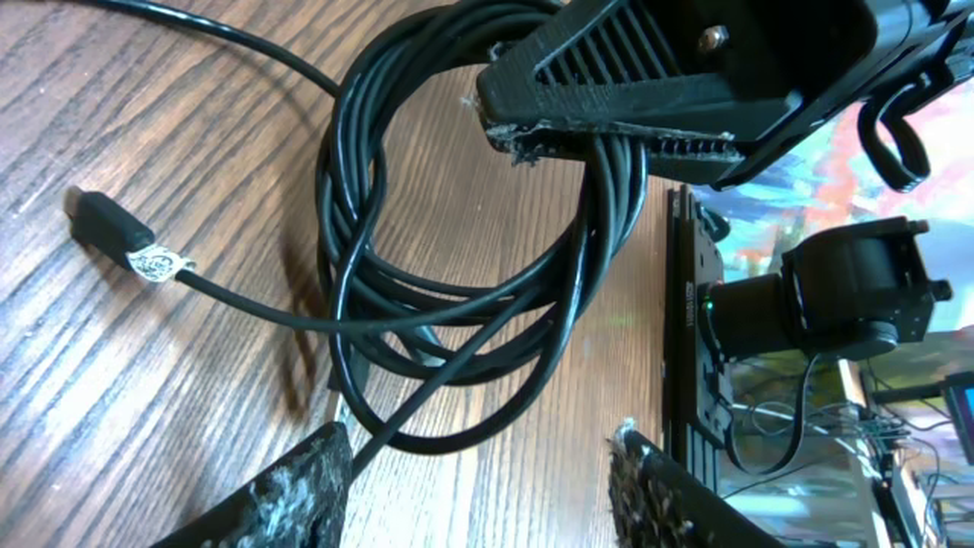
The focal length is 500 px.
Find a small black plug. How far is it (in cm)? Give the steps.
Pixel: (107, 227)
Edge pixels: (90, 243), (118, 206)
Apparent size = √((118 - 90)² + (243 - 206)²) = 46 px
Physical size ≈ 1.3 cm
Distance from the camera = focal length · physical size / apparent size = 500 · 1.3 / 46 = 14.1 cm
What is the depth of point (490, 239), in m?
0.271
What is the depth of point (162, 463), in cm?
13.6
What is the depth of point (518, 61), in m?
0.133
